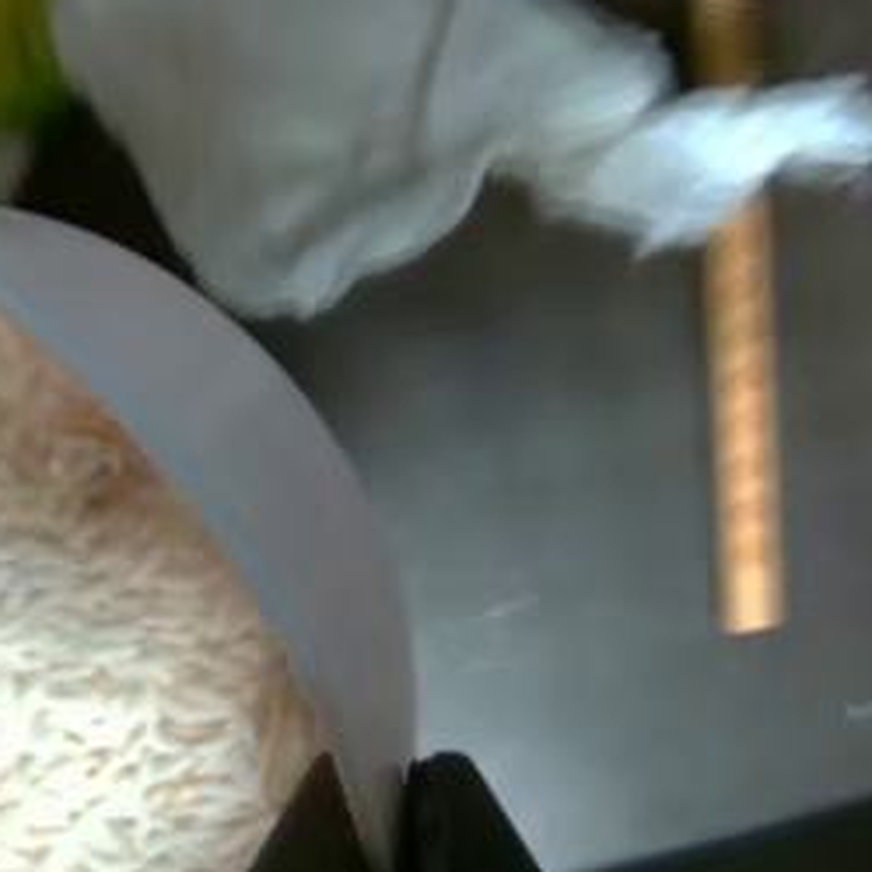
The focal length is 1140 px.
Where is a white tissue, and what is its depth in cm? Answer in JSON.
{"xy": [327, 68], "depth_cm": 15.4}
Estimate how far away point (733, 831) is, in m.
0.196
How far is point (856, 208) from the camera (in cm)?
18.0
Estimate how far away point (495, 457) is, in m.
0.184
